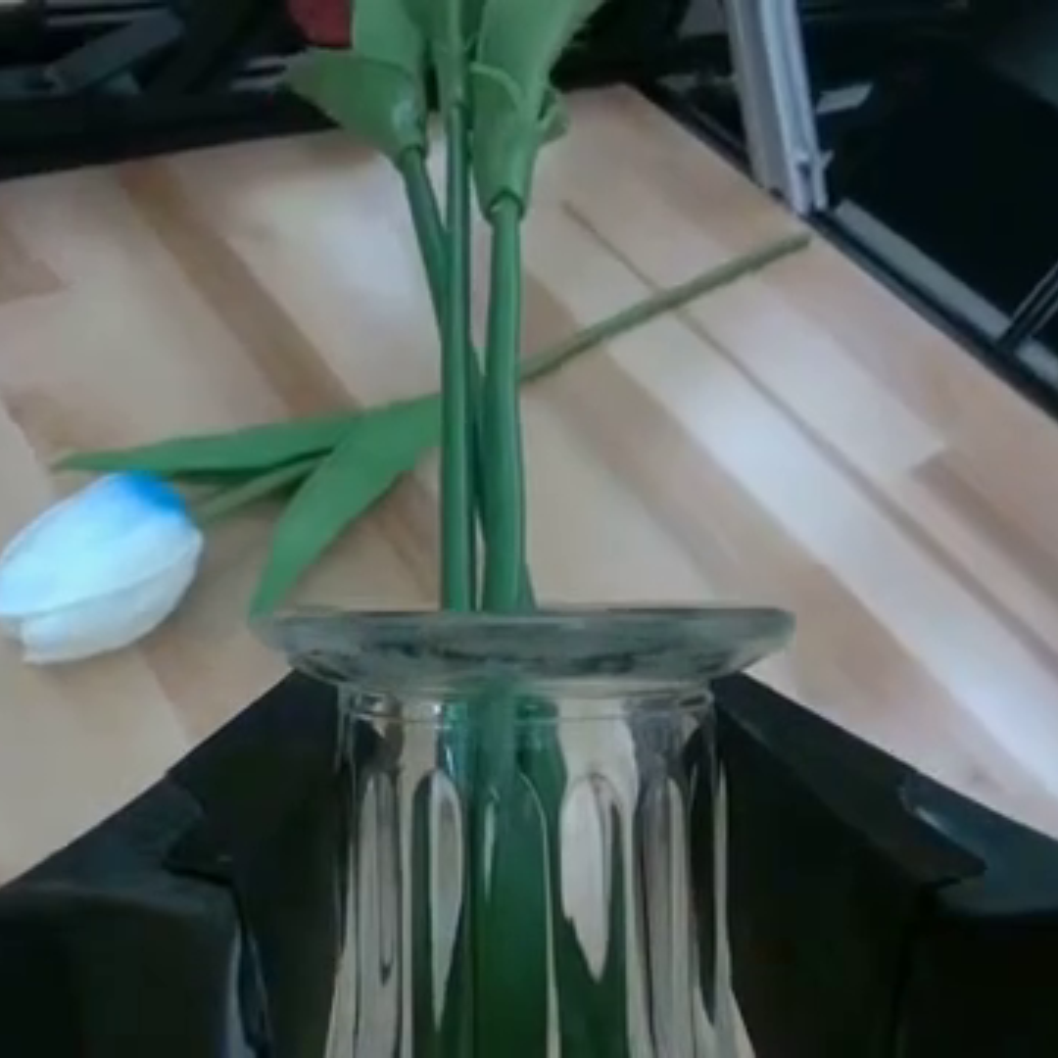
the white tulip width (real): 44 millimetres
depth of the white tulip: 189 millimetres
